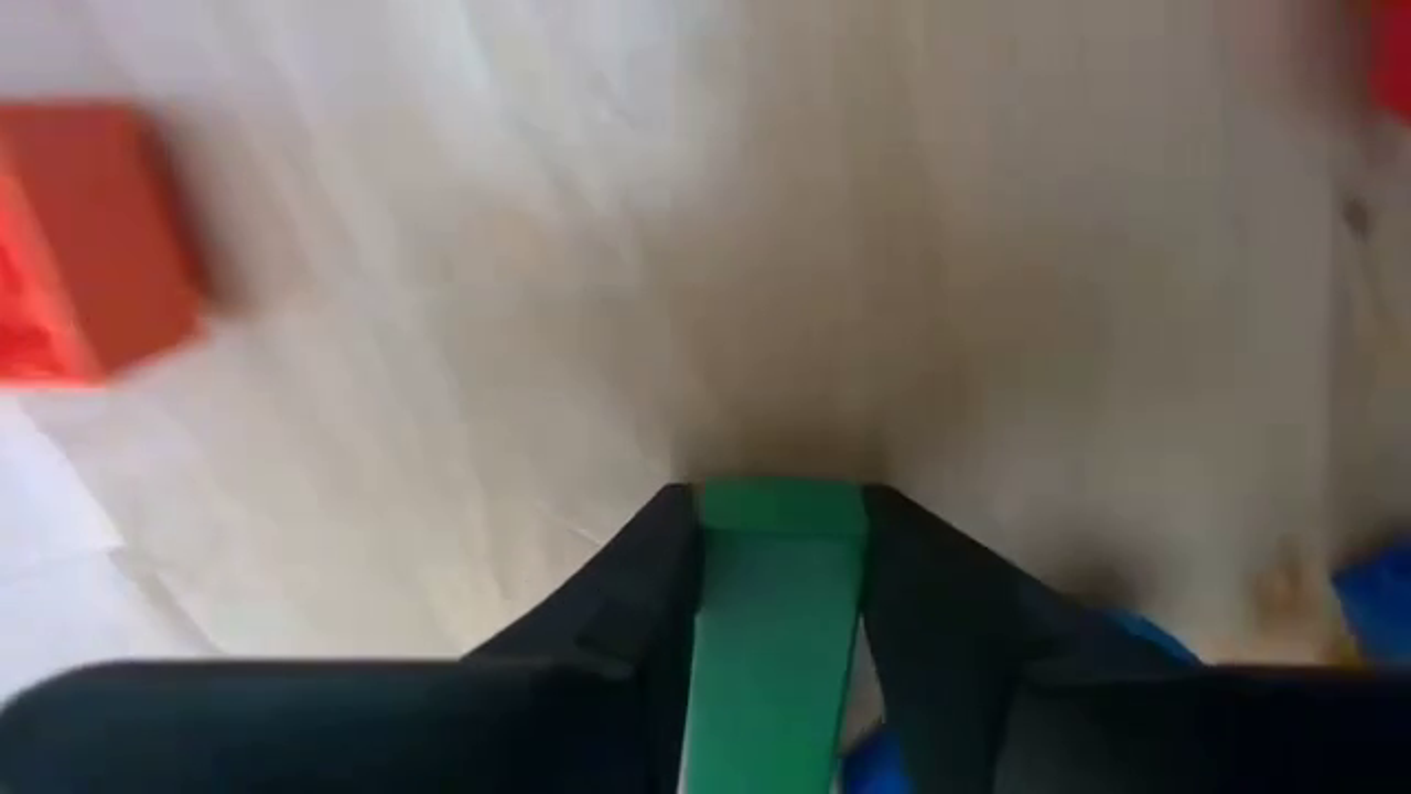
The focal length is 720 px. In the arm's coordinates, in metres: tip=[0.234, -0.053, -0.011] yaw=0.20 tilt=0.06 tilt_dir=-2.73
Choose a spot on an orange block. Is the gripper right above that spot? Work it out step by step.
Orange block: pixel (89, 245)
Going straight down, the gripper lands at: (777, 529)
Offset right in the picture ≈ -0.080 m
Offset up in the picture ≈ 0.046 m
Picture right, in the arm's axes = (cos(yaw), sin(yaw)) = (cos(0.20), sin(0.20)) = (0.980, 0.199)
Picture up, in the arm's axes = (-sin(yaw), cos(yaw)) = (-0.199, 0.980)
Move = offset right × picture right + offset up × picture up = -0.080 × (0.980, 0.199) + 0.046 × (-0.199, 0.980) = (-0.088, 0.029) m
Target = tip + move = (0.234, -0.053) + (-0.088, 0.029) = (0.146, -0.024) m
Distance to move = √((-0.088)² + 0.029²) = 0.093 m
Lined up (within 0.02 m)? 0.093 ≥ 0.02, so no
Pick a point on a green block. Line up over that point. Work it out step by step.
Green block: pixel (772, 607)
Going straight down, the gripper lands at: (777, 529)
Offset right in the picture ≈ -0.001 m
Offset up in the picture ≈ -0.004 m
Picture right, in the arm's axes = (cos(yaw), sin(yaw)) = (cos(0.20), sin(0.20)) = (0.980, 0.199)
Picture up, in the arm's axes = (-sin(yaw), cos(yaw)) = (-0.199, 0.980)
Move = offset right × picture right + offset up × picture up = -0.001 × (0.980, 0.199) + (-0.004) × (-0.199, 0.980) = (0.000, -0.004) m
Target = tip + move = (0.234, -0.053) + (0.000, -0.004) = (0.234, -0.057) m
Distance to move = √(0.000² + (-0.004)²) = 0.004 m
Lined up before moving (within 0.02 m)? 0.004 < 0.02, so yes
